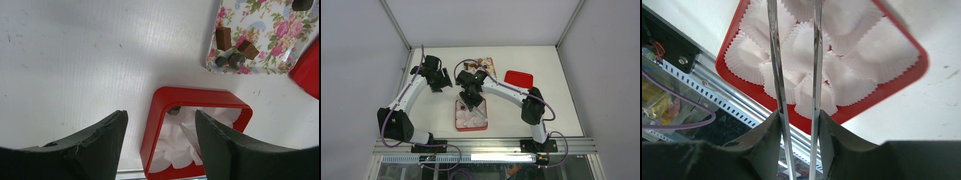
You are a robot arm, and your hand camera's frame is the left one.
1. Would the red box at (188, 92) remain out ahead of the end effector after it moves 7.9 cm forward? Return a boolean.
true
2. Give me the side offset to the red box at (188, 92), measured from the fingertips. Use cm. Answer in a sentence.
To be in line with the red box at (188, 92), the fingertips should slide 4.7 cm right.
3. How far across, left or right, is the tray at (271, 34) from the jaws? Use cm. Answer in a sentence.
I need to move sideways to line up with the tray at (271, 34), and the move is 20.2 cm right.
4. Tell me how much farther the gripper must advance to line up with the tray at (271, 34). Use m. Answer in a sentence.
In the pointing direction, the distance still to close between the jaws and the tray at (271, 34) is 0.192 m.
